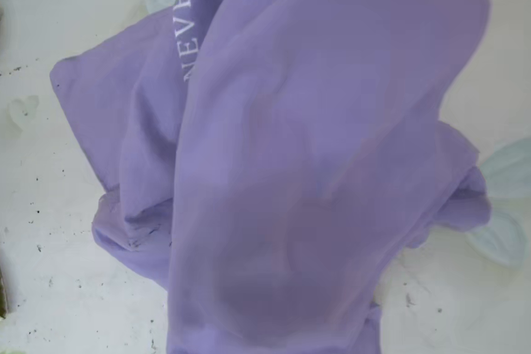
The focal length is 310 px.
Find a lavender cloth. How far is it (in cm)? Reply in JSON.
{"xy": [275, 157], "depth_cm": 13.0}
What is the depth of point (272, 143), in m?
0.128
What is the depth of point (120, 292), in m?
0.236
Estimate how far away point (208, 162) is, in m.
0.130
